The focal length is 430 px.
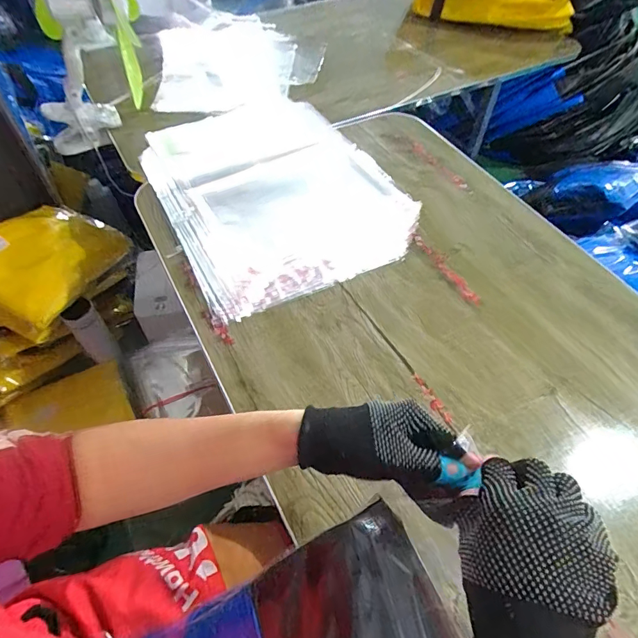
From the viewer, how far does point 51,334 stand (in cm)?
82.6

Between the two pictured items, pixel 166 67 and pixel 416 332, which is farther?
pixel 166 67

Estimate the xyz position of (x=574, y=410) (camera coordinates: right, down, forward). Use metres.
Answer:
(0.309, 0.111, 0.513)

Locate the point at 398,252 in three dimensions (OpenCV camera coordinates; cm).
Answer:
(12.3, -10.3, 65.4)

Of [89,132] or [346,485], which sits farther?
[89,132]

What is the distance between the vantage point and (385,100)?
3.377ft

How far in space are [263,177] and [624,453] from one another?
0.636 metres

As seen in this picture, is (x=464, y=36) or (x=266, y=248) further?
(x=464, y=36)

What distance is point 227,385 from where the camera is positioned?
52.9 centimetres

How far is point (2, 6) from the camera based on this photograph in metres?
1.328

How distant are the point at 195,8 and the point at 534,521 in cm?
138.9

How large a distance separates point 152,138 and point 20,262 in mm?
346

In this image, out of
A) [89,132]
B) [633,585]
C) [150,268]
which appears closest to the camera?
[633,585]

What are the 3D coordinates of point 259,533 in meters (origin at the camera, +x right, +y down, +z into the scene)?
(-0.068, 0.245, 0.485)

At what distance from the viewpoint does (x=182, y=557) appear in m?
0.463

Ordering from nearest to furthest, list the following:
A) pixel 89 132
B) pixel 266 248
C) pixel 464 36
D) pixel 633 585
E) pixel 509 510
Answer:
pixel 509 510 → pixel 633 585 → pixel 266 248 → pixel 89 132 → pixel 464 36

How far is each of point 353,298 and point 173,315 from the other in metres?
0.517

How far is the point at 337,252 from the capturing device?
645 mm

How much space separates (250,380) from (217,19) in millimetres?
1054

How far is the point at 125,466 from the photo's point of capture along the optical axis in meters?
0.339

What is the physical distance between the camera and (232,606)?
1.143 ft

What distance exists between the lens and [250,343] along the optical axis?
21.76 inches

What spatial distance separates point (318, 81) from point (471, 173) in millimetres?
482
